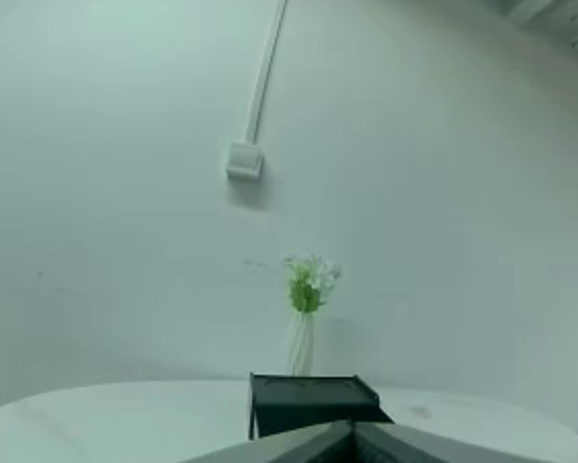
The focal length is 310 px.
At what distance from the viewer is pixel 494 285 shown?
3.012 ft

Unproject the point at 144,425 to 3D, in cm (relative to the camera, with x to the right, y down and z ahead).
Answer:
(-27.9, 34.3, 49.4)

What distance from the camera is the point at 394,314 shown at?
0.864 metres

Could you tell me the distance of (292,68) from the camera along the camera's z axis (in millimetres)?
946

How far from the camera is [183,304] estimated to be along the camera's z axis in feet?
2.657

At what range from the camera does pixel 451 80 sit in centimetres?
102.1

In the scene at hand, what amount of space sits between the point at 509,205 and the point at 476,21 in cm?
87.0

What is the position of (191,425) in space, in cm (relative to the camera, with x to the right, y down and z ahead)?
(-19.6, 35.7, 51.9)

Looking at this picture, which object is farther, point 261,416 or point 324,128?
point 324,128

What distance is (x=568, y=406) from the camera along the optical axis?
0.883m

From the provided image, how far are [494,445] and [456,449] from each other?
24.08 inches

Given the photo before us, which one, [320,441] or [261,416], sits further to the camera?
[261,416]

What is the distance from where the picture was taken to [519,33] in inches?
44.82

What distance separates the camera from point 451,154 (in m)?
0.970

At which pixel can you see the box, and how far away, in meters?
[316,402], 0.505 meters

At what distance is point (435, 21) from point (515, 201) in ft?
2.647

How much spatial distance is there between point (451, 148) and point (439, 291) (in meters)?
0.508

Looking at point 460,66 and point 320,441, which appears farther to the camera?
point 460,66
